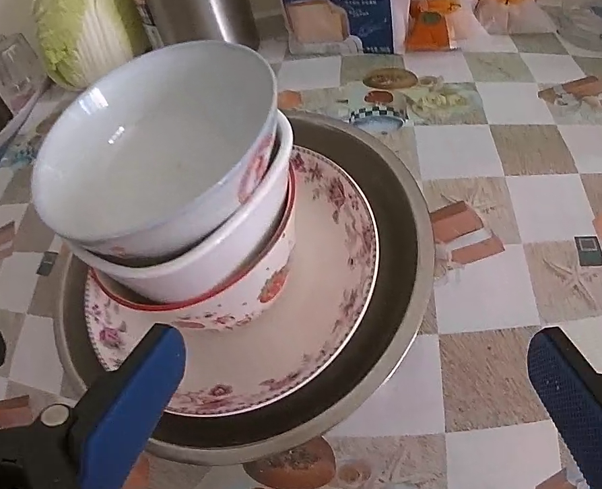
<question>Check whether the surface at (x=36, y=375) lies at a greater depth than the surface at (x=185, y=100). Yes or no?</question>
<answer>Yes.</answer>
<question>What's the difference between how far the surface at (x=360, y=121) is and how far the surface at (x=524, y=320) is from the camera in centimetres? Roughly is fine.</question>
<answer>12 cm.</answer>
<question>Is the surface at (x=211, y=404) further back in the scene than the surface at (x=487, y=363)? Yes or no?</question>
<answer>No.</answer>
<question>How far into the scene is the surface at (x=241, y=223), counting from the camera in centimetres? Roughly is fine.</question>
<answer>15 cm.</answer>
